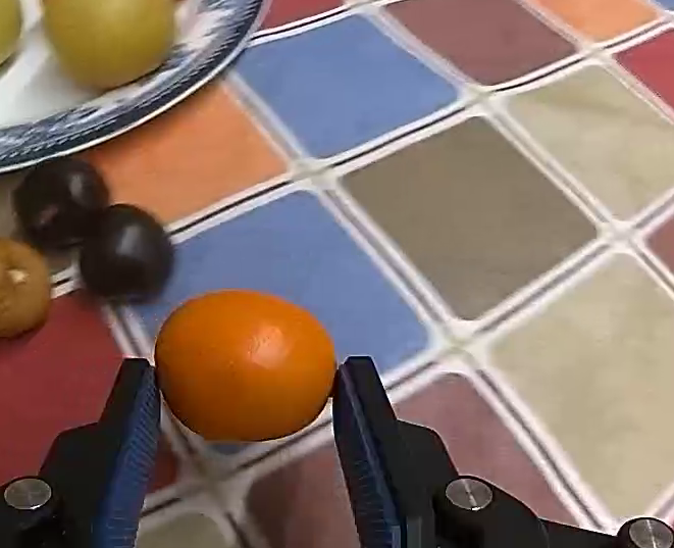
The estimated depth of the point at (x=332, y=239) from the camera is 19cm.
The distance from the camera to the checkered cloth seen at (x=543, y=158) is 22cm.
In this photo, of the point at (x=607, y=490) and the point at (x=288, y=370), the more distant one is the point at (x=607, y=490).
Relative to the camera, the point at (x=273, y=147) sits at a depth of 21cm.
